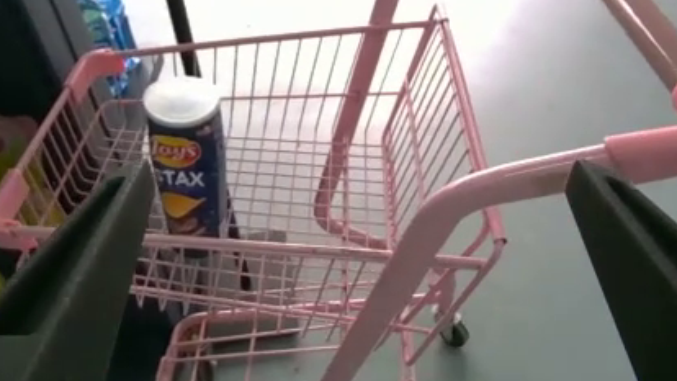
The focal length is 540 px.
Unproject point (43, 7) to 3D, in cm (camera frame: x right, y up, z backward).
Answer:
(-32.5, 20.1, -57.4)

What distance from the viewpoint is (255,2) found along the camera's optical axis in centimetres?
210.0

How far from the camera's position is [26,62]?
55.9 centimetres

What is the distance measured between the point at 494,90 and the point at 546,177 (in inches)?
57.45

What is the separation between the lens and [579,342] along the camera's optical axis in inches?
43.84

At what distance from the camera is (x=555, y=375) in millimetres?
1072

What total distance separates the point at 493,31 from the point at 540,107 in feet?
1.38

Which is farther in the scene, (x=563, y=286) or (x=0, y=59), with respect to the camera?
(x=563, y=286)

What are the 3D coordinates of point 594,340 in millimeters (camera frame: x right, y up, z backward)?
(524, -310, -1115)

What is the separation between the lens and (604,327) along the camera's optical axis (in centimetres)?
113.0

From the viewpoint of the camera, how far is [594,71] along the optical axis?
68.55 inches

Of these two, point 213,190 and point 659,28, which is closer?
point 659,28

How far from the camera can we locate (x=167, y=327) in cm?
99.6

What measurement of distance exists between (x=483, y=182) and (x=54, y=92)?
1.672 feet

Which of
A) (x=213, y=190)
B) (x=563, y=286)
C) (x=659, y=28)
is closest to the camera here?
(x=659, y=28)

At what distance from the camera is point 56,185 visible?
0.60 metres

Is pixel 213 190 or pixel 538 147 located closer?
pixel 213 190

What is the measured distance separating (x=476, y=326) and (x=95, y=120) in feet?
2.81

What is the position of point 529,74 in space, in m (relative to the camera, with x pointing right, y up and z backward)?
(0.607, 0.371, -1.743)

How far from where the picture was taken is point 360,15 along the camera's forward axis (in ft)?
6.63

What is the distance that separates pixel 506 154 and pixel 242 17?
1.13 metres

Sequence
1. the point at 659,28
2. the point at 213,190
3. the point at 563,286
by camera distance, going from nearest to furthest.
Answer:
the point at 659,28 → the point at 213,190 → the point at 563,286

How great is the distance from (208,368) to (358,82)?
0.67 m
